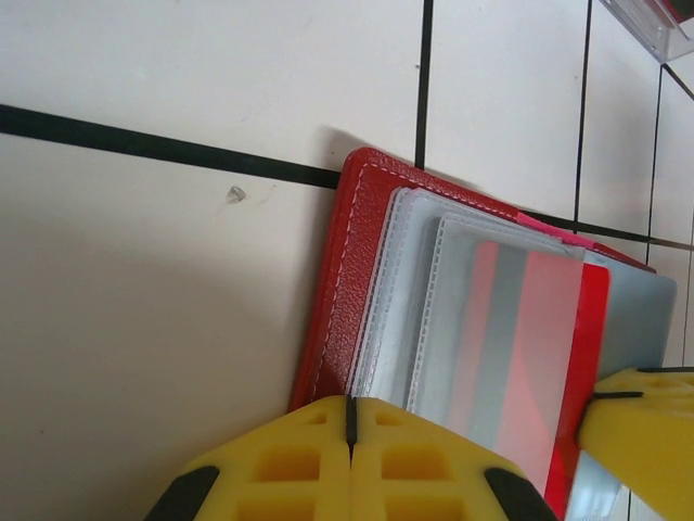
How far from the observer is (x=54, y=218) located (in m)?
0.06

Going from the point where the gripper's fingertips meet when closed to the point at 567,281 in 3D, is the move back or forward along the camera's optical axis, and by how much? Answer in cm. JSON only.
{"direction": "forward", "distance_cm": 2.7}

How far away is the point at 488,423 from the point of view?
11.0cm

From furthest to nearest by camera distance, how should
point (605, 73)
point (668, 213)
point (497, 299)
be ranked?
1. point (668, 213)
2. point (605, 73)
3. point (497, 299)

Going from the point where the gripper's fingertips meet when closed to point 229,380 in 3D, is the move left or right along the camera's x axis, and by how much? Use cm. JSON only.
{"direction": "left", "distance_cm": 2.4}

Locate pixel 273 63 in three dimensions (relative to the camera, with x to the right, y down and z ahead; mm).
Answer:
(-14, -39, 84)

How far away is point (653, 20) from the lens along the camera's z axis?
0.705ft

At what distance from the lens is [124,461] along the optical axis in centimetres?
7.1

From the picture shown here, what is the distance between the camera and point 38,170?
0.200ft

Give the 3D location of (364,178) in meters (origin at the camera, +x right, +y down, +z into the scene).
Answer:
(0.004, -0.018, 0.091)

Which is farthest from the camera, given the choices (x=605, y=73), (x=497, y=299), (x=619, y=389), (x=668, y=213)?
(x=668, y=213)

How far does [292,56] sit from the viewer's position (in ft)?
0.28

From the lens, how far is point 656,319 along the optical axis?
0.547 ft

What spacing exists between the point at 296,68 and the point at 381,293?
0.05 m

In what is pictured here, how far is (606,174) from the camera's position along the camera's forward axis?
195 millimetres

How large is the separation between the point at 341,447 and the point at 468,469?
2.0 cm

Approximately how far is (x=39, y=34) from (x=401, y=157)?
2.98 inches

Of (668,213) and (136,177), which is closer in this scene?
(136,177)

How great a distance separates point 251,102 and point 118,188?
0.03 m

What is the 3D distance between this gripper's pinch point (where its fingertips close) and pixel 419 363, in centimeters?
2.0

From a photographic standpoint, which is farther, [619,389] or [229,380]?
[619,389]

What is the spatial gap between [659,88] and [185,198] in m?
0.28

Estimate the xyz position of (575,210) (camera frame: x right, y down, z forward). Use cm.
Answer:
(9.5, -2.2, 17.6)

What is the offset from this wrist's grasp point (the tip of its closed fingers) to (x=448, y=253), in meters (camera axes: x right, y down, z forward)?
(0.023, -0.036, 0.006)

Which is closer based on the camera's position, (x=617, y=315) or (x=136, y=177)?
(x=136, y=177)

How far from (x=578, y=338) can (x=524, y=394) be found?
27 mm

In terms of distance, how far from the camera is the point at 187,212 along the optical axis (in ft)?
0.25
